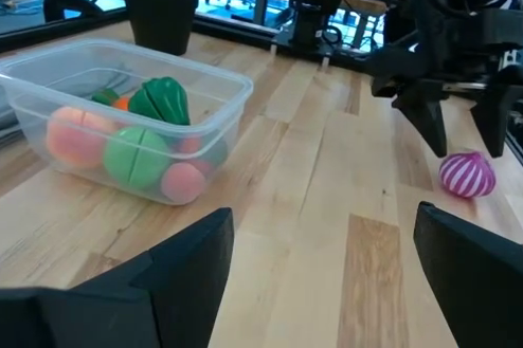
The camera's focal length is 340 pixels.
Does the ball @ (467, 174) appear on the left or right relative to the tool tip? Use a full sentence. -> The lateral correction needed for the ball @ (467, 174) is to the right.
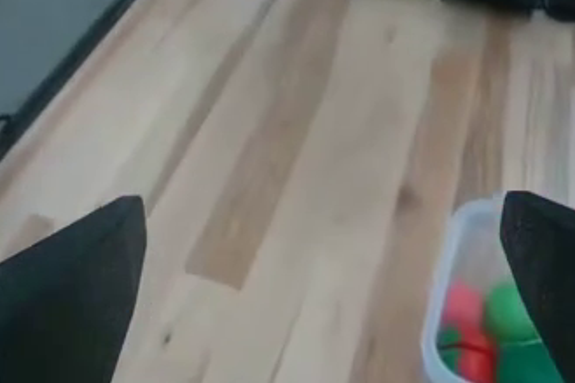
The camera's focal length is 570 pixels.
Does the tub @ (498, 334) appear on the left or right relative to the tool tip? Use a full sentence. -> The lateral correction needed for the tub @ (498, 334) is to the right.
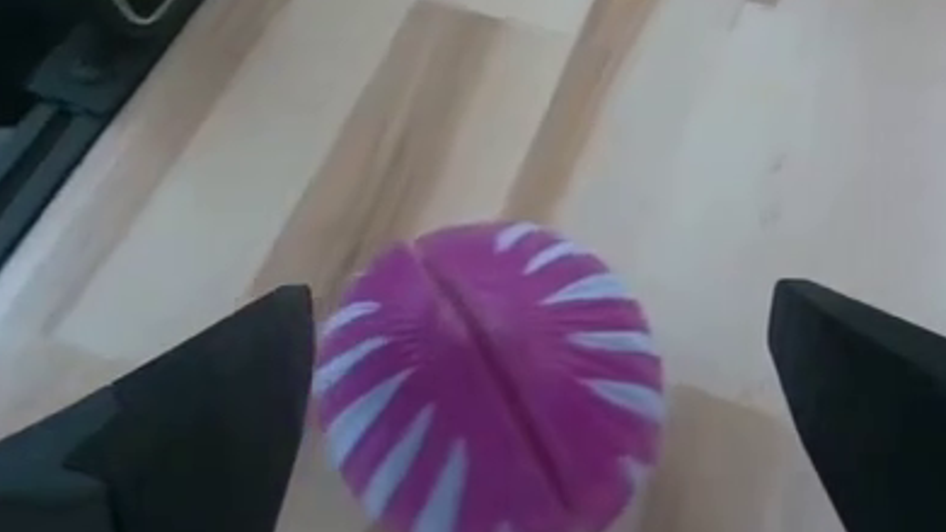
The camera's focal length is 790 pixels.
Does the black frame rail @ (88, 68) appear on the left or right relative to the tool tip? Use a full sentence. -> The lateral correction needed for the black frame rail @ (88, 68) is to the left.
